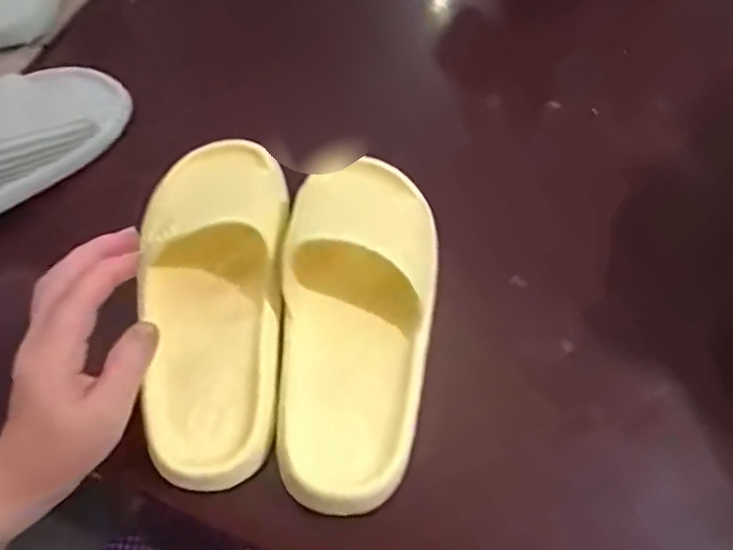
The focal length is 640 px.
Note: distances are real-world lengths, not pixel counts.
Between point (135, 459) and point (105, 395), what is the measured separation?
0.07 metres

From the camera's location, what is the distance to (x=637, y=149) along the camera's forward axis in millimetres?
532

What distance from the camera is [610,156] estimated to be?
526 mm

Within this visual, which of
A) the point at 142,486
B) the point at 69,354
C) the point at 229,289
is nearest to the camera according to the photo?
the point at 69,354

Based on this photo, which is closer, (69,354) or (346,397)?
(69,354)

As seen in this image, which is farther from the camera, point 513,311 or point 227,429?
point 513,311

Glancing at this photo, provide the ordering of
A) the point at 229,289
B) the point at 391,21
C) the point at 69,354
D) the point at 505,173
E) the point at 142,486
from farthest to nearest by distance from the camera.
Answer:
the point at 391,21, the point at 505,173, the point at 229,289, the point at 142,486, the point at 69,354

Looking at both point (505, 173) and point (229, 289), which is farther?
point (505, 173)

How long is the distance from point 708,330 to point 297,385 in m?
0.37

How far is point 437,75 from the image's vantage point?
0.95 meters

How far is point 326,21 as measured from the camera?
2.417 ft

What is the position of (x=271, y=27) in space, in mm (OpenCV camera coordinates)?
(-103, -268, 688)

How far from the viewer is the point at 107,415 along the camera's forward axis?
334 millimetres

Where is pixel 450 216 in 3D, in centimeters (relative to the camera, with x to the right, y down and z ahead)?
(6.8, -4.7, 51.8)

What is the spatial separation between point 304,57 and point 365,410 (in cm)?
49.6

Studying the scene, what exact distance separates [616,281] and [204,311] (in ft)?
1.16

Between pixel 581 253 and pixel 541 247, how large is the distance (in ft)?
0.11

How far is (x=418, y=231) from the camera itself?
0.45 meters

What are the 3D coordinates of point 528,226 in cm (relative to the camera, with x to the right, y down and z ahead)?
(13.5, -4.0, 53.3)

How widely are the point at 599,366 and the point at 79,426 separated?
0.42m

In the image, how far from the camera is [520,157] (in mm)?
510

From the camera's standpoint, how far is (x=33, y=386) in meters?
0.33

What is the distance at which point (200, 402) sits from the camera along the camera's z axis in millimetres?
402
